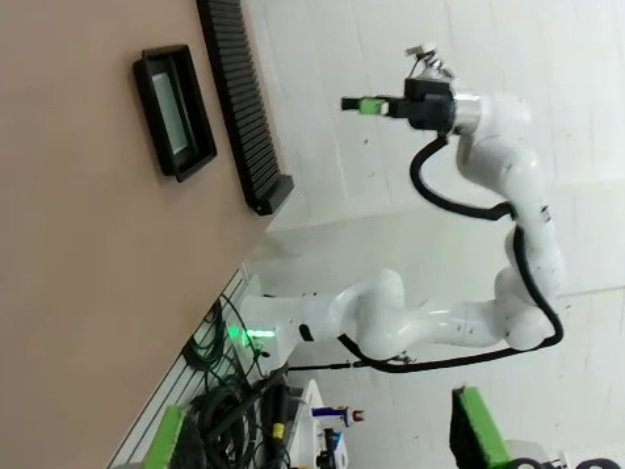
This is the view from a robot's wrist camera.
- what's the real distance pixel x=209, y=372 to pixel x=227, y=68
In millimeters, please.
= 608
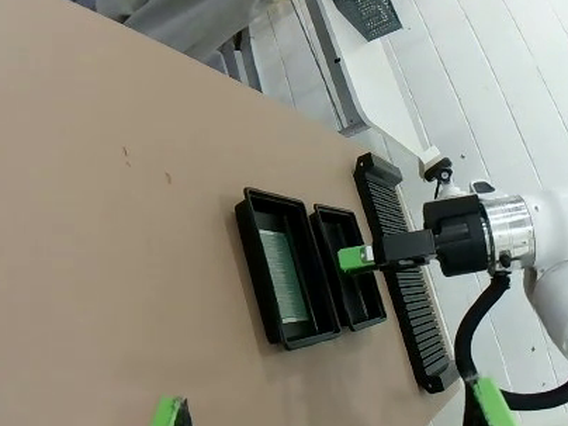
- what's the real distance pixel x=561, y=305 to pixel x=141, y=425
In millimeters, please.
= 436
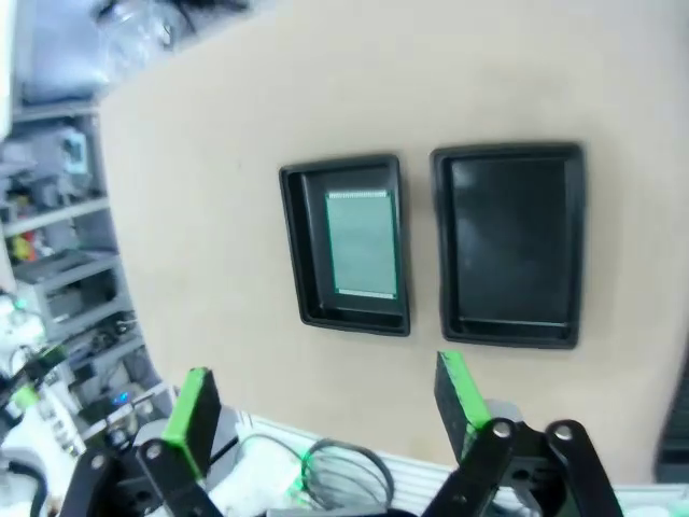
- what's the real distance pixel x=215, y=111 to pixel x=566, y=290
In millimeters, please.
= 466
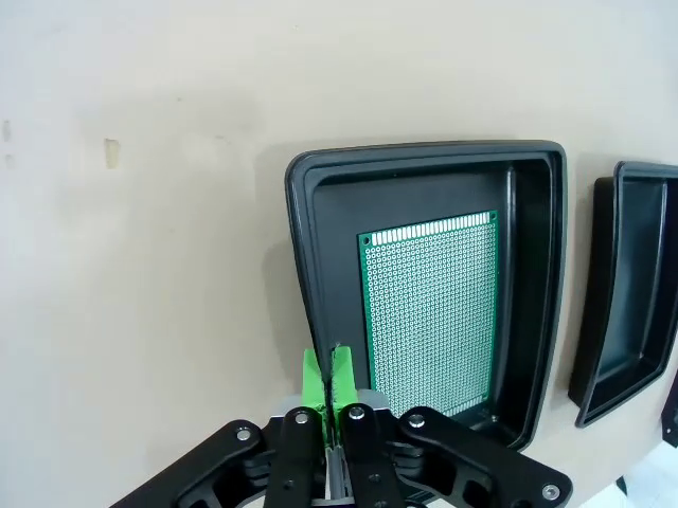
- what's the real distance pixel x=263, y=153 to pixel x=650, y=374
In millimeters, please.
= 355
